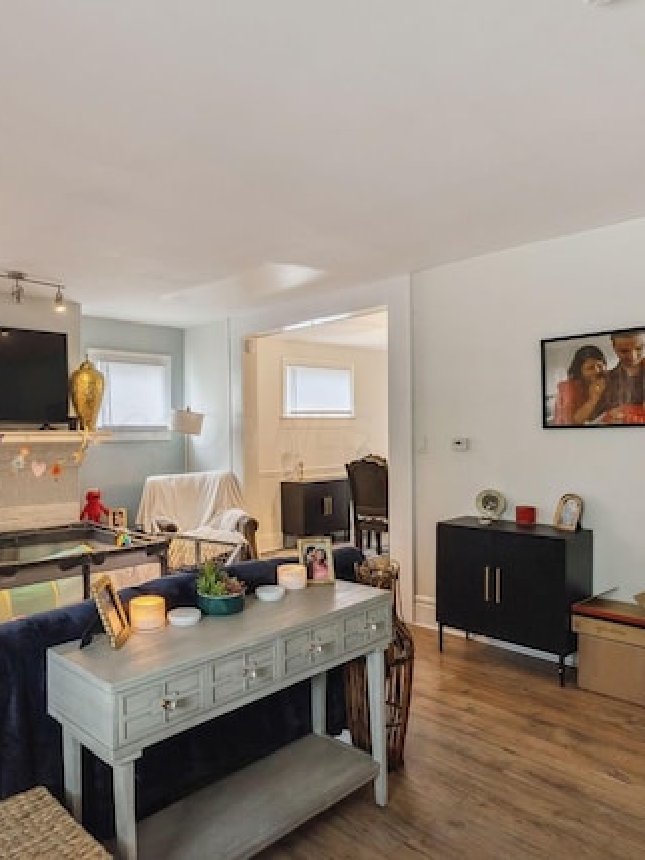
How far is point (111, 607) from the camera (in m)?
1.728
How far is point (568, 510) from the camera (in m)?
3.361
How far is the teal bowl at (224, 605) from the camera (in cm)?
195.7
